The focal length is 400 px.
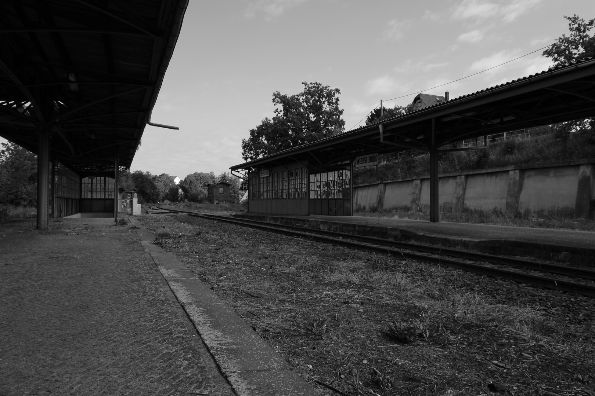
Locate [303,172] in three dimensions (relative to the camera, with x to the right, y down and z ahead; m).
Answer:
(0.40, -1.61, 24.56)

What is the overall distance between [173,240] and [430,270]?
7339mm

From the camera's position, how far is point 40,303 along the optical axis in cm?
414

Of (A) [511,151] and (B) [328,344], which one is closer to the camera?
(B) [328,344]

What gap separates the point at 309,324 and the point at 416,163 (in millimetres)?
34901

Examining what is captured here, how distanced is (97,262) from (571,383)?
6889 mm

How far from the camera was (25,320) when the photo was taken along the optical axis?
355 centimetres

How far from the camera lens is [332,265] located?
772cm

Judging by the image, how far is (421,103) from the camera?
5334 centimetres

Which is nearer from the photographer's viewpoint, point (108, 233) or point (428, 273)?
point (428, 273)

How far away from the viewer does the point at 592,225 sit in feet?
51.9

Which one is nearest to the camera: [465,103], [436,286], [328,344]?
[328,344]

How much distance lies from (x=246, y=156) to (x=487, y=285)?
43870 mm

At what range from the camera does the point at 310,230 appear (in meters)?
16.4

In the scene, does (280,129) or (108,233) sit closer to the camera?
(108,233)

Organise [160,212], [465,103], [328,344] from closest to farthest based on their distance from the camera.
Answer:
[328,344], [465,103], [160,212]

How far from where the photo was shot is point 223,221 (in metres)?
23.2

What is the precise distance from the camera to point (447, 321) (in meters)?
3.80

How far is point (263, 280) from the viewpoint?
5.96 m

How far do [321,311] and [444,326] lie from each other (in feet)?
4.04

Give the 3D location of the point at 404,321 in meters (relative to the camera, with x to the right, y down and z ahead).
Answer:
(1.06, 1.21, 3.89)

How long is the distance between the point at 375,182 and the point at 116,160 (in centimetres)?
2379

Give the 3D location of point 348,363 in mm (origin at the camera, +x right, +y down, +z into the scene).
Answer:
(359, 1176, 2809)
